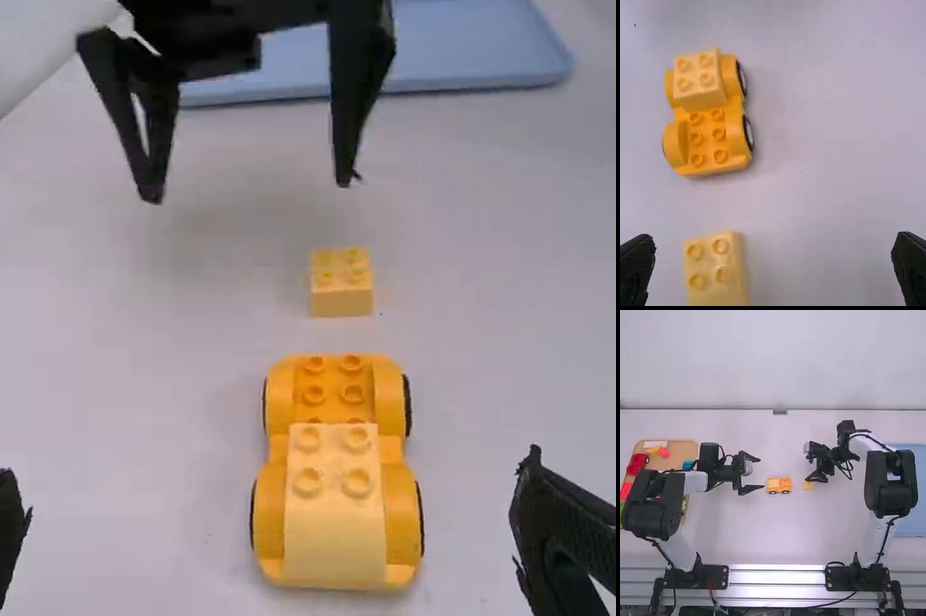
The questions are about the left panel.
does the block at (341, 297) fall within 0.3 metres of gripper tips
Yes
In the wrist camera image, what side-to-side and up-down translation aligns the tool tip with the car at (336, 521)?
0.02 metres to the right, 0.06 metres down
